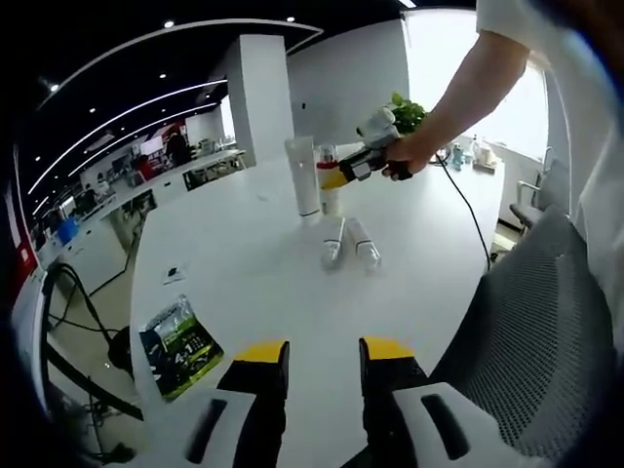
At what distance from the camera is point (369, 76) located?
2.010 metres

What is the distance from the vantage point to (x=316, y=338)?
21.7 cm

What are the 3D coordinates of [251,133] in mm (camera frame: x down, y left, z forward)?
(-1458, 910, 2274)

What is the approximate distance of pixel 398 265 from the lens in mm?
303

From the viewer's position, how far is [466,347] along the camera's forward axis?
0.171 m

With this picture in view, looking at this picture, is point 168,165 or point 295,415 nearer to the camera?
point 295,415

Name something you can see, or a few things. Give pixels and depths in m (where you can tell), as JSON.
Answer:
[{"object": "standing tube", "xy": [305, 179], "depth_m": 0.379}, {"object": "green packet", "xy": [177, 337], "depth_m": 0.213}, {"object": "mesh chair", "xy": [532, 322]}, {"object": "pump bottle", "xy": [330, 193], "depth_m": 0.420}, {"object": "potted plant", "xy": [409, 111], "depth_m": 0.869}, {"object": "cable", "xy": [468, 204]}]

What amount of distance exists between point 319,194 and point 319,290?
0.731 feet

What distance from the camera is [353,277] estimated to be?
0.293 meters

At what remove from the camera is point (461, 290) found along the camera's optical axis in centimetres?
24.3

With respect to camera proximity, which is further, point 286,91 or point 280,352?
point 286,91

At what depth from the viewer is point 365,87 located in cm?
214.1

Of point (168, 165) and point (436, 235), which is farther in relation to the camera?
point (168, 165)

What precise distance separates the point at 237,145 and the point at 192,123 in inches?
146.14

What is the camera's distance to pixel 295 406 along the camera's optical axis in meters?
0.152

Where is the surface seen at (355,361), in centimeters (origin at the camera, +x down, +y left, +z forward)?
(12.0, -3.6, 18.9)

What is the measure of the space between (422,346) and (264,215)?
1.423 ft

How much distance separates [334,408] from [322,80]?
141.23 inches
